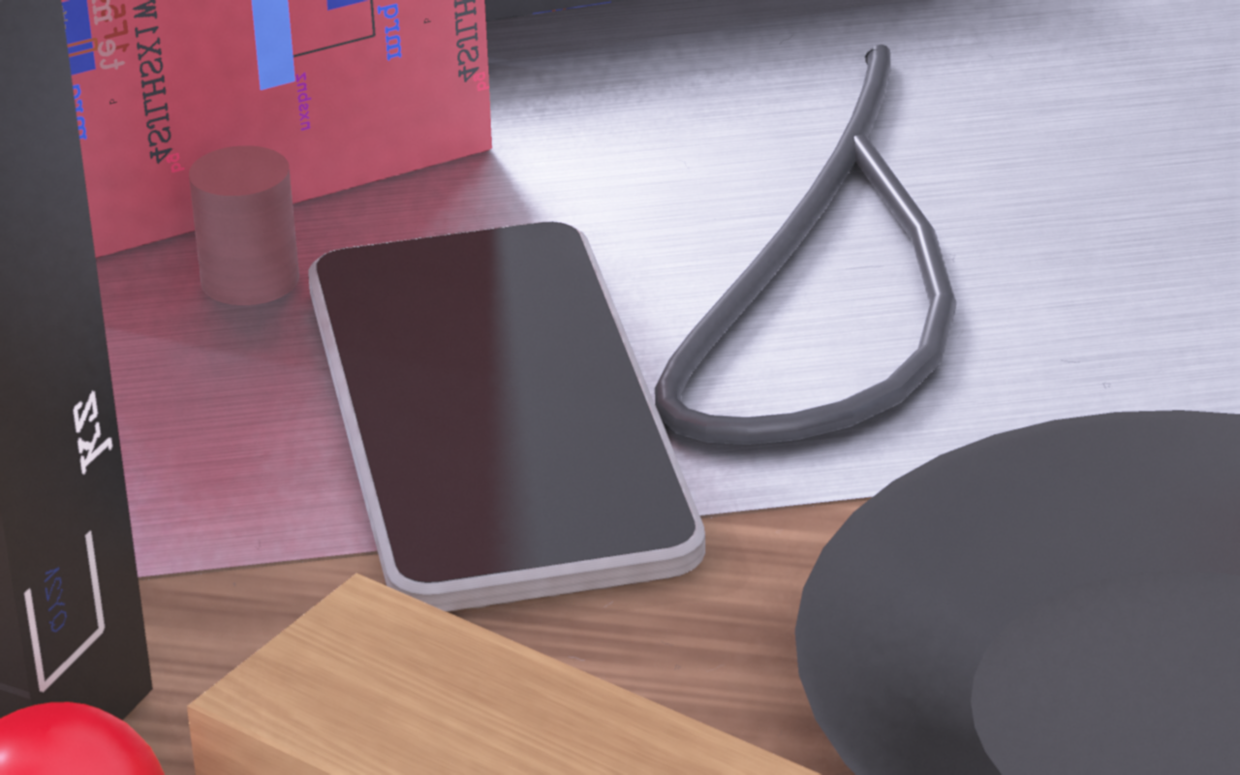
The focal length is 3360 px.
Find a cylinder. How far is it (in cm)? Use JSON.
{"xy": [244, 225], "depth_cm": 82.2}
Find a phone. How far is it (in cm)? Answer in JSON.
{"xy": [500, 418], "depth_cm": 77.5}
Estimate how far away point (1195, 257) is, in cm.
84.1
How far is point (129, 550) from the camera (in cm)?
68.6
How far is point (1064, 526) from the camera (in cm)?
73.3
